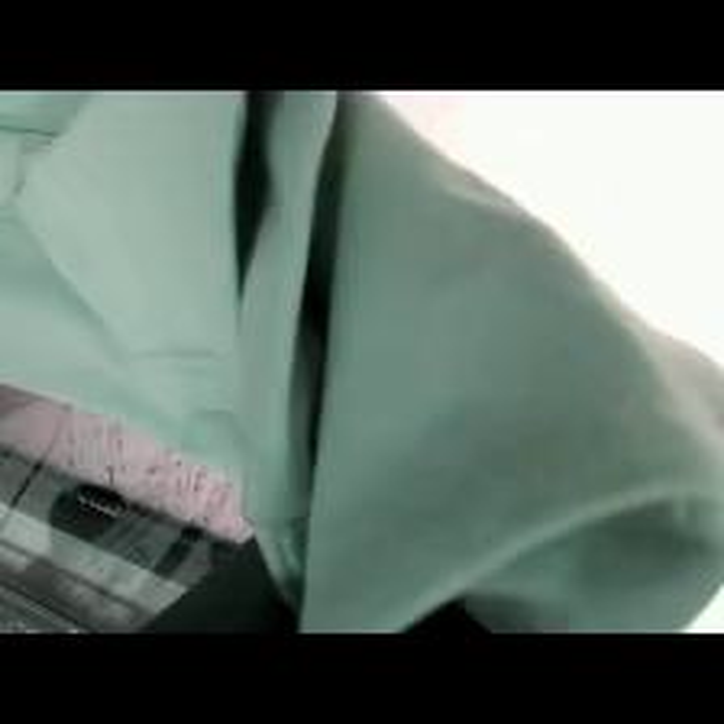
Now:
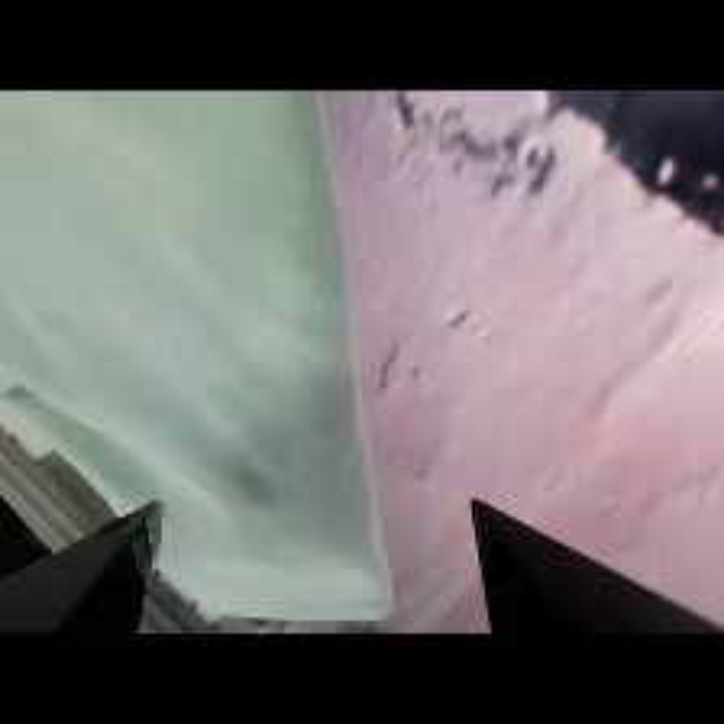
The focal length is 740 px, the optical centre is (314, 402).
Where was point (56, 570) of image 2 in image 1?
on the gripper
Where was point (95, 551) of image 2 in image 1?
on the gripper
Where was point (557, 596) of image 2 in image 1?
on the gripper
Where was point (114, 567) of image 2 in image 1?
on the gripper
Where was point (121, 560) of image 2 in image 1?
on the gripper
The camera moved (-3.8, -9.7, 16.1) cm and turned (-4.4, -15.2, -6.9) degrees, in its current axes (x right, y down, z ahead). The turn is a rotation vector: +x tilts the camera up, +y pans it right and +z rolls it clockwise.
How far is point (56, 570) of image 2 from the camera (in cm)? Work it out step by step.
Match in image 1: it moves with the camera, so can't triangulate
Depth: about 15.1 cm
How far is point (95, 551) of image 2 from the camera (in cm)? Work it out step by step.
Match in image 1: it moves with the camera, so can't triangulate
Depth: about 16.2 cm
